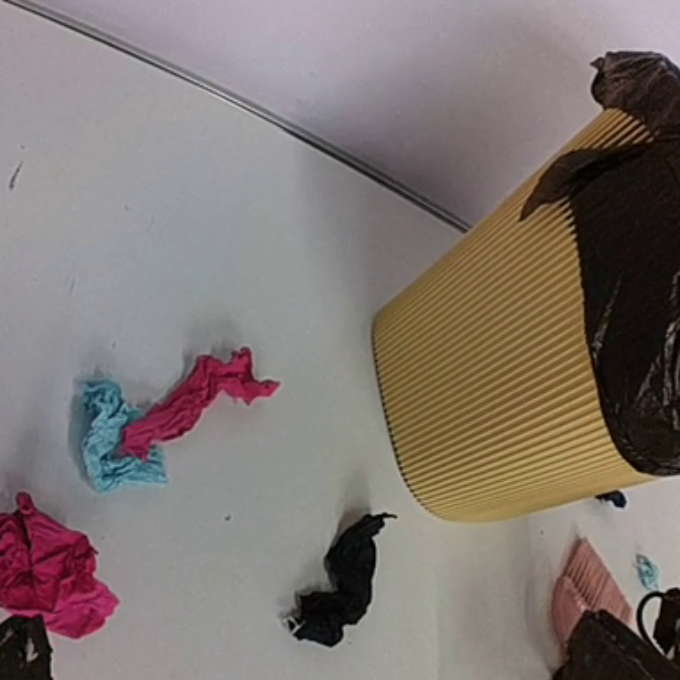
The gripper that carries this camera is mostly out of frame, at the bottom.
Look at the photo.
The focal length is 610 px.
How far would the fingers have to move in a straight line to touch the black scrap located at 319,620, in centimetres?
About 26.5cm.

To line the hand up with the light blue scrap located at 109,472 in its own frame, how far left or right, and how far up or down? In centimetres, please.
Move 10.7cm left and 10.5cm down.

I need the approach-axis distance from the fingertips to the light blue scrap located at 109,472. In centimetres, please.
Approx. 18.9cm.

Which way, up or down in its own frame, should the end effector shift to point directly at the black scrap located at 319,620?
Shift down.

